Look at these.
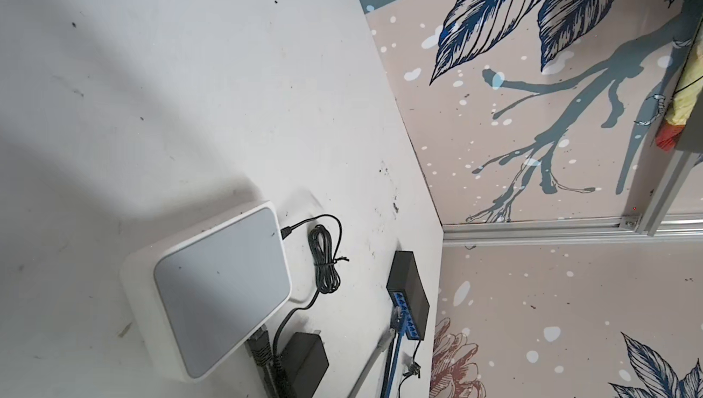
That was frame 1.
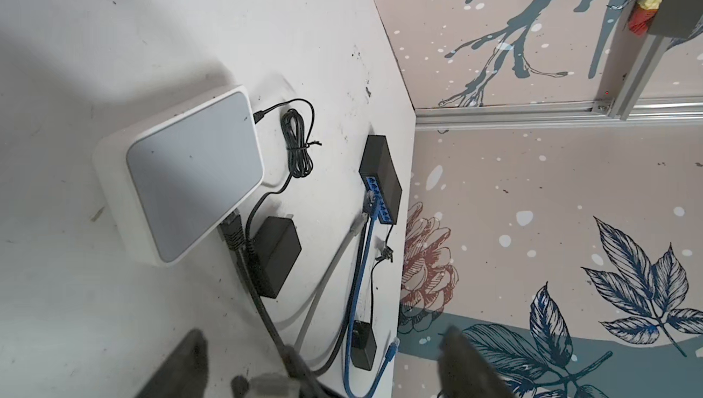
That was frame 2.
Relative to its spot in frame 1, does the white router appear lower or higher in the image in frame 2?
higher

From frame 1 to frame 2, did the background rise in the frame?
yes

